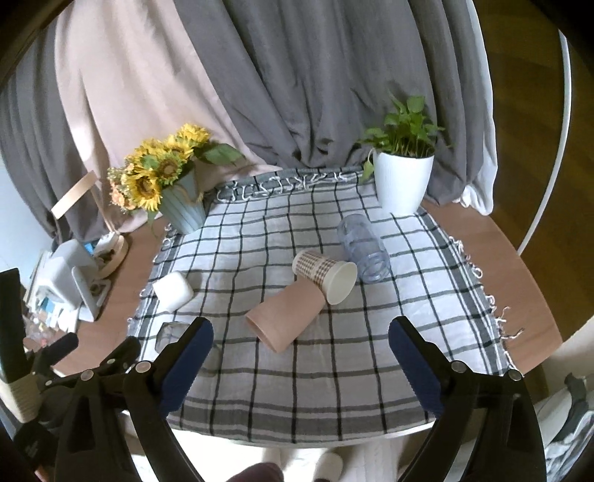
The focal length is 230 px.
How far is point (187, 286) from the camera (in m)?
0.393
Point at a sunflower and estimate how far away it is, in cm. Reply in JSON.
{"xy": [143, 188], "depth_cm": 39.7}
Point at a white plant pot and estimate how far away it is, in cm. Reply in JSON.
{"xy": [401, 178], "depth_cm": 42.5}
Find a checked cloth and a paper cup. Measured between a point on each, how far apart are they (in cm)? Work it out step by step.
Checked cloth: at (337, 385), depth: about 27.7 cm
Paper cup: at (335, 277), depth: about 33.3 cm
Gap across the image: about 14.8 cm
Depth gap = 33.3 - 27.7 = 5.6 cm
Total distance = sqrt(gap across the image^2 + depth gap^2) = sqrt(14.8^2 + 5.6^2) = 15.8 cm
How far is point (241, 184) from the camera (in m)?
0.640
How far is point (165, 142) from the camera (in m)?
0.429
